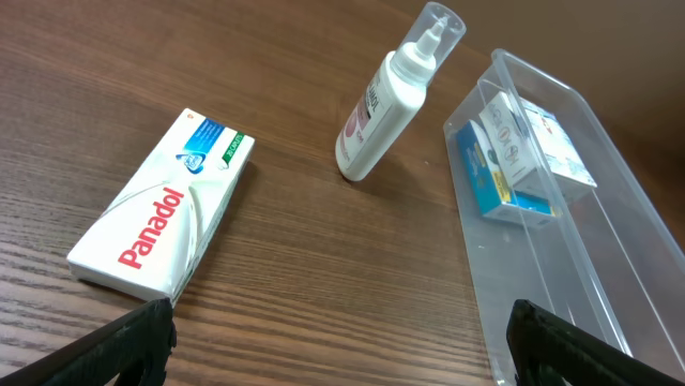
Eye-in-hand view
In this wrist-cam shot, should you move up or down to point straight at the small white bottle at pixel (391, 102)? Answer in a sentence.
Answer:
Go up to aim at the small white bottle at pixel (391, 102).
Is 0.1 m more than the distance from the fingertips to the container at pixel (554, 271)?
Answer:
no
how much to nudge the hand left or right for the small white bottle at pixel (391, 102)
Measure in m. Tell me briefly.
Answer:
It comes to 0.032 m to the right.
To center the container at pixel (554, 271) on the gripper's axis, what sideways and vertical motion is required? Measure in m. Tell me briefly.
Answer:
Shift 0.137 m to the right and 0.071 m down.
